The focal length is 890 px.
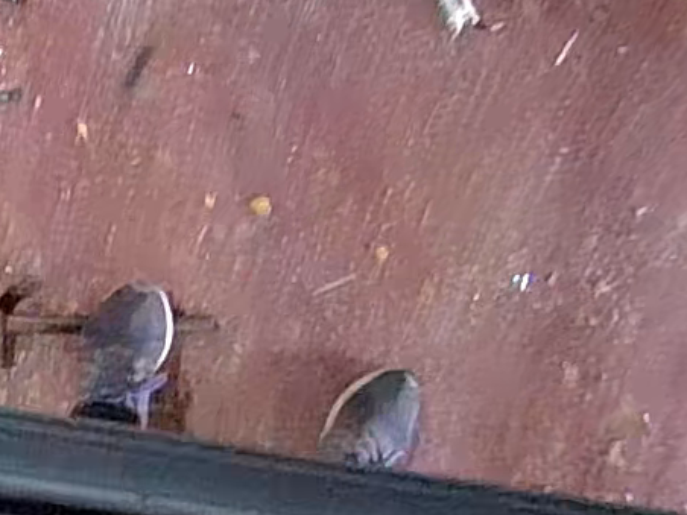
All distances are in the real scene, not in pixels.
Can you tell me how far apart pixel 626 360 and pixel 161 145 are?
697 mm

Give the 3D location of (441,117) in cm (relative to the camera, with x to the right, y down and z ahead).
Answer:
(12.5, -18.3, 118.9)

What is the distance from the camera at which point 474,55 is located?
117.7 cm

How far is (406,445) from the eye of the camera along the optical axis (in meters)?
1.219

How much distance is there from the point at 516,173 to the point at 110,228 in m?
0.542

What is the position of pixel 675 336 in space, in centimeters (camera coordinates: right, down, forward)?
(44.5, 10.6, 129.2)

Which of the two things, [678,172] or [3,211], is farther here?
[678,172]

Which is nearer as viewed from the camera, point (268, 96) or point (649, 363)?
point (268, 96)

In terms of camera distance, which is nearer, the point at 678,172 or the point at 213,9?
the point at 213,9

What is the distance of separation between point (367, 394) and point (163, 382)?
269 mm

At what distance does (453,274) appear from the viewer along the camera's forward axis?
123.4cm

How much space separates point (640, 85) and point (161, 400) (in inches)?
29.36

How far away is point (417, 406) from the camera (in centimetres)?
123.1

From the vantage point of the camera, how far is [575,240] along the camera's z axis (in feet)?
4.091

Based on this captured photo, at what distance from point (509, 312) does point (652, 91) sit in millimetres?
339

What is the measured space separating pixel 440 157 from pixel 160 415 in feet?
1.647

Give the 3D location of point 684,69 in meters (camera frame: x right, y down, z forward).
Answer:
(0.436, -0.245, 1.222)

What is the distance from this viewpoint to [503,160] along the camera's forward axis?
1.221 m

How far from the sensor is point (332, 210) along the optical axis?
119.0cm

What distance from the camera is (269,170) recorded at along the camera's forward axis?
116.8 cm

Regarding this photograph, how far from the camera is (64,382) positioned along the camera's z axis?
3.777 feet
